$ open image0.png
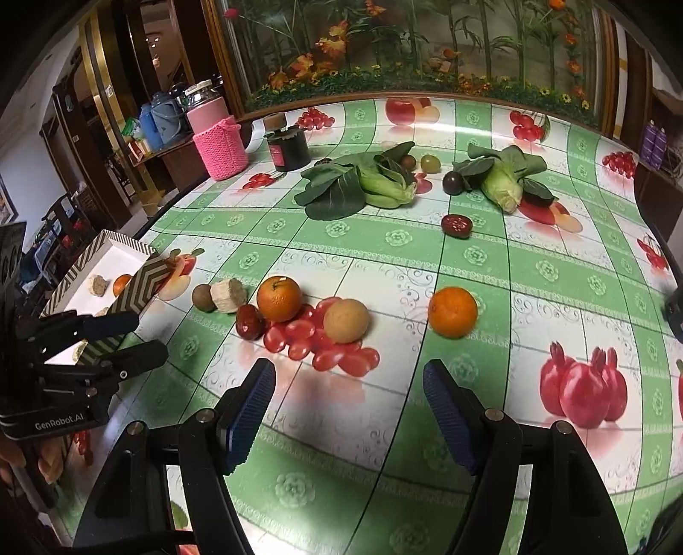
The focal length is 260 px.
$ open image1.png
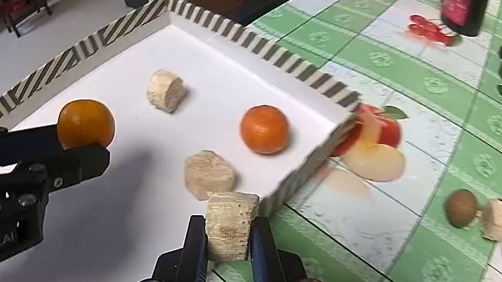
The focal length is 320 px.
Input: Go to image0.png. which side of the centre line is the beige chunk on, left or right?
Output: left
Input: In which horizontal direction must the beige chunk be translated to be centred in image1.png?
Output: right
